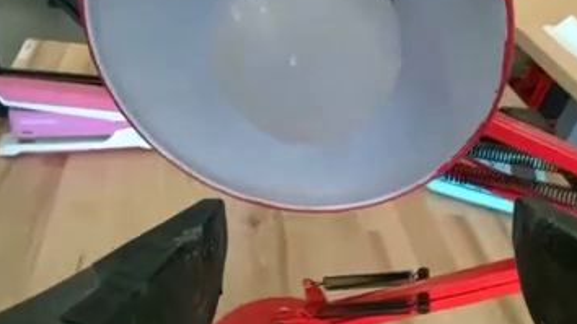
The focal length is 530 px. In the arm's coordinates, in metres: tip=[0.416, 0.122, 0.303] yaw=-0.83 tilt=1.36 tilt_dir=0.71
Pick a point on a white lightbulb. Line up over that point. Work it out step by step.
White lightbulb: at (299, 41)
Where the gripper would land: below the image
Error right in the image ~ -0.020 m
Error up in the image ~ 0.061 m
Image right, in the arm's axes = (cos(yaw), sin(yaw)) = (cos(-0.83), sin(-0.83)) = (0.675, -0.738)
Image up, in the arm's axes = (-sin(yaw), cos(yaw)) = (0.738, 0.675)
Move = error right * image right + error up * image up = -0.020 * (0.675, -0.738) + 0.061 * (0.738, 0.675) = (0.032, 0.056) m
Goal = tip + move = (0.416, 0.122) + (0.032, 0.056) = (0.448, 0.178) m
Distance to move = sqrt(0.032**2 + 0.056**2) = 0.064 m
Lined up before the move (within 0.02 m)? 0.064 >= 0.02, so no
